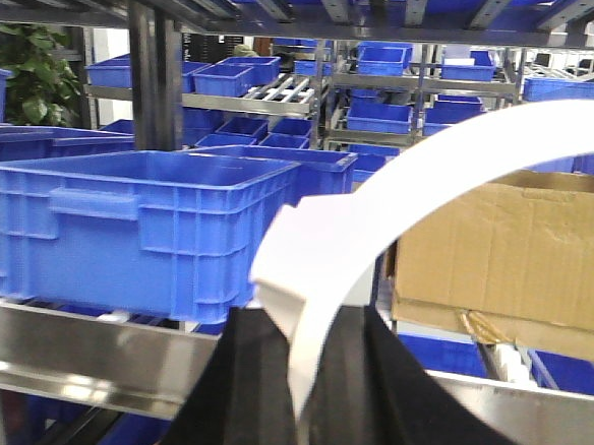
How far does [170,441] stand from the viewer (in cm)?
7.5

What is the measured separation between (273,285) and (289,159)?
3.384ft

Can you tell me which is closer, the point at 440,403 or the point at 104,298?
the point at 440,403

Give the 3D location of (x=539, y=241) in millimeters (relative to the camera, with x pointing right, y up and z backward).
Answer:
(272, -21, -567)

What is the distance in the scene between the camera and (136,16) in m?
0.964

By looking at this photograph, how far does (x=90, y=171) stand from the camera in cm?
83.3

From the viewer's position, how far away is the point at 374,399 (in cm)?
8.7

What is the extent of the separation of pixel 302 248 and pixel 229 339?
0.023 metres

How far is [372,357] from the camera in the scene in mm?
94

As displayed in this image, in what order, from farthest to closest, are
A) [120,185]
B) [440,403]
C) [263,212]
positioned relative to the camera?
1. [263,212]
2. [120,185]
3. [440,403]

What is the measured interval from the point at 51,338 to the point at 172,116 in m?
0.551

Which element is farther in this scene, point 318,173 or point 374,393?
point 318,173

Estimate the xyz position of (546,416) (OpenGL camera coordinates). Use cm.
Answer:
(24.0, -18.6, -49.2)

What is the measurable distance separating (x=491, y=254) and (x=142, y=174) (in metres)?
0.650

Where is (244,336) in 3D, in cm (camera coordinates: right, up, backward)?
(-1.0, -2.3, -10.0)

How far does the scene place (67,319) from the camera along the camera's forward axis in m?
0.598

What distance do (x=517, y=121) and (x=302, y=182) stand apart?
92.2cm

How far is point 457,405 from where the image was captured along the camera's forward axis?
0.080m

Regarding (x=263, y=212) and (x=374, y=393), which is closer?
(x=374, y=393)

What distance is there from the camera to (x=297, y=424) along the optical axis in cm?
8.5

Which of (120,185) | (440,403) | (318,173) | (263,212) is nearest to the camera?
(440,403)

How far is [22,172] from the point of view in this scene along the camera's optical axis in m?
0.572

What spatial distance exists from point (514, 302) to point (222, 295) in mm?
343
